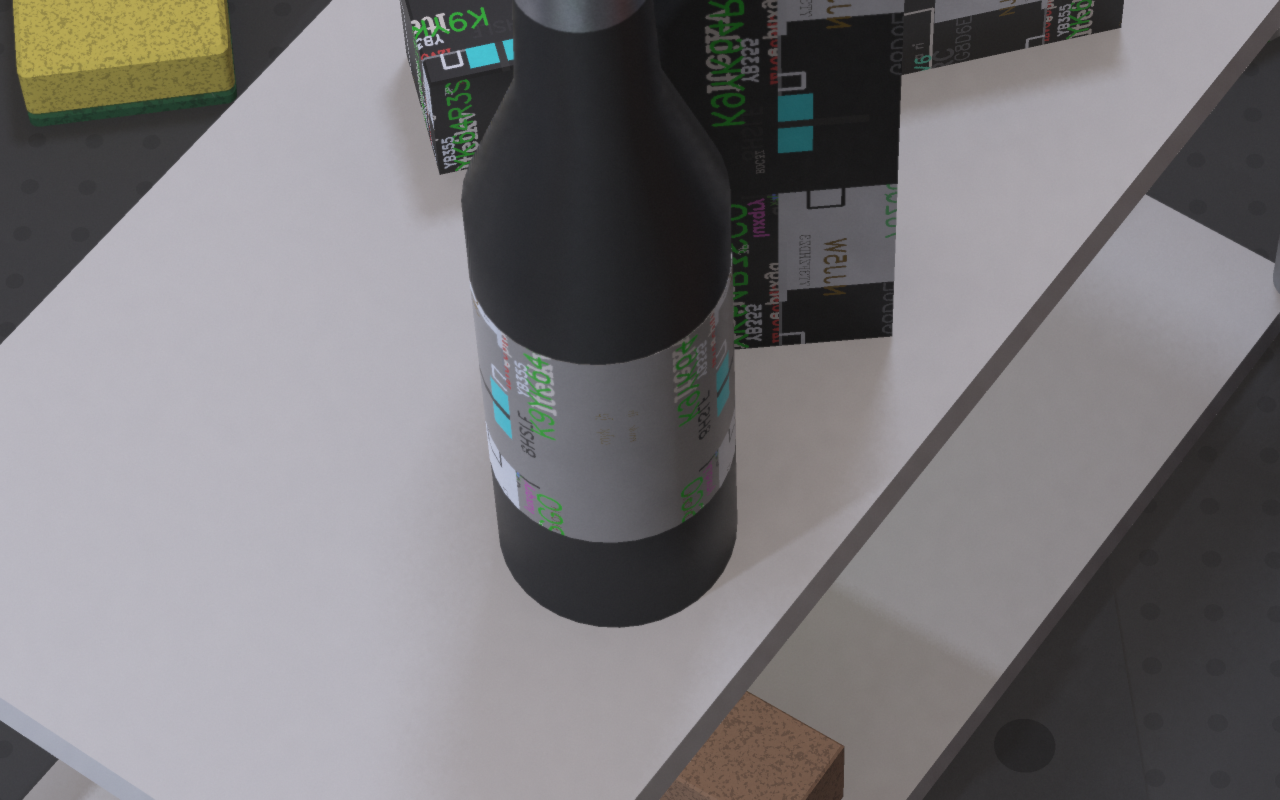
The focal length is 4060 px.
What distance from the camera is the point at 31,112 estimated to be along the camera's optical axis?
1.35m

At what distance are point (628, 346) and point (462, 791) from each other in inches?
5.38

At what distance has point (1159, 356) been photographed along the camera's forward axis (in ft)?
4.17

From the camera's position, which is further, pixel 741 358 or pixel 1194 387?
pixel 1194 387

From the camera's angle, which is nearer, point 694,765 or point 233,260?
point 233,260

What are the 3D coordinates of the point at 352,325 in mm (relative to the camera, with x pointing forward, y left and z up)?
(1054, 75, 19)

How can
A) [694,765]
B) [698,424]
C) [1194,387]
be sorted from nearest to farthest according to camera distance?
[698,424] → [694,765] → [1194,387]

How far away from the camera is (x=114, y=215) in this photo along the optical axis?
1.33 meters

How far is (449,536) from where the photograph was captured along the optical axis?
1.02 meters

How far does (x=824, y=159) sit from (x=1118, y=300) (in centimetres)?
32.3

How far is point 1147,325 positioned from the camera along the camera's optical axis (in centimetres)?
127.9

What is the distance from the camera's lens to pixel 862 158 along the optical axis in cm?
98.1

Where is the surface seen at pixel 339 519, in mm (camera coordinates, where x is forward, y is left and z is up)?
(1021, 76, -30)

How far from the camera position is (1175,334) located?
4.188 ft

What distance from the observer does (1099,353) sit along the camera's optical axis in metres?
1.27

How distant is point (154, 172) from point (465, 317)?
1.035 feet

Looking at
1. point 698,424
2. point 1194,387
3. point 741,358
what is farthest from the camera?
point 1194,387

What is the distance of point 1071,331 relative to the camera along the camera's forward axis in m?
1.28

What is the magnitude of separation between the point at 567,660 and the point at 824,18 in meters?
0.17

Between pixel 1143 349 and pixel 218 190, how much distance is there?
33.5 centimetres

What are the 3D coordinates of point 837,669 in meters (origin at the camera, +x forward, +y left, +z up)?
(1.213, -0.059, -0.081)

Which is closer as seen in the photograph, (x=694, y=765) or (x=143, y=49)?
(x=694, y=765)
